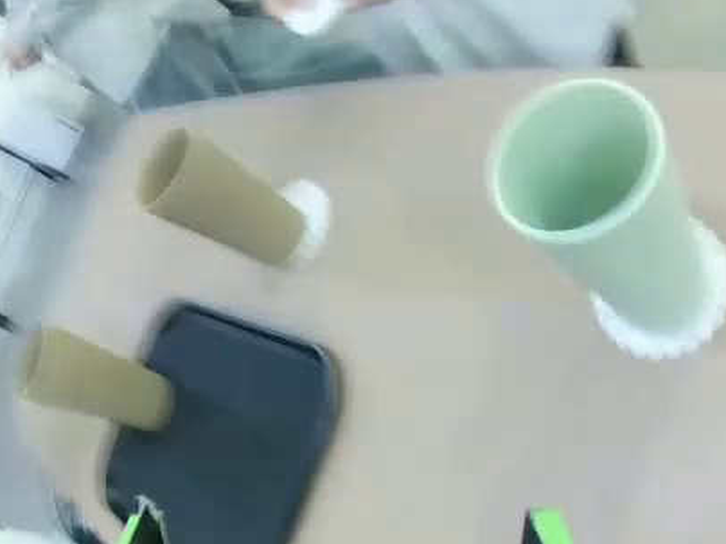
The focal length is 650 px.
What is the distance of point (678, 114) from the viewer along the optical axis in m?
0.437

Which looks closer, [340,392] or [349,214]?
[340,392]

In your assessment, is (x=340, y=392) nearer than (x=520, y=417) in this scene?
No

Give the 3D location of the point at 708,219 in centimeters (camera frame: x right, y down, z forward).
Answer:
(22.9, -4.0, 39.3)

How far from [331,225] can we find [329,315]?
96mm

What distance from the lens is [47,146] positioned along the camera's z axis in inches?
147.52

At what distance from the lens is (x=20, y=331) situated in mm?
3504

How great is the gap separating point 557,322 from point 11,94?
165.85 inches

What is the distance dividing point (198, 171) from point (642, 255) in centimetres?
38.0

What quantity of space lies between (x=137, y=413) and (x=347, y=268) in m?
0.292

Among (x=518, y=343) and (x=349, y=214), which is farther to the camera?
(x=349, y=214)

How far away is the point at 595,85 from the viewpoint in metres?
0.298

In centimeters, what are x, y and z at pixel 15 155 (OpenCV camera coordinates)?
(-214.6, -77.9, 364.2)

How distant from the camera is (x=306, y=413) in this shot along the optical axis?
0.555m

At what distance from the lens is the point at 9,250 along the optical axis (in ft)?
12.432

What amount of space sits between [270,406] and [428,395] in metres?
0.173

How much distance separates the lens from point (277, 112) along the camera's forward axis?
0.782 metres

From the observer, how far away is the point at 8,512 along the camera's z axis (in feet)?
9.291

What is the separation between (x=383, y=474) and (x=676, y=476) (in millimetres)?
223

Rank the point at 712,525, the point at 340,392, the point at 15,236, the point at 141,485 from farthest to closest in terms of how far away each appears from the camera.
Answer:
the point at 15,236 > the point at 141,485 > the point at 340,392 > the point at 712,525

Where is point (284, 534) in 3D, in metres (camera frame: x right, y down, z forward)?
(-0.064, 0.216, 0.507)

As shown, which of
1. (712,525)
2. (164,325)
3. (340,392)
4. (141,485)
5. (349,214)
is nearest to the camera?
(712,525)

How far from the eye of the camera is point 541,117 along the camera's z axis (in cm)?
32.1
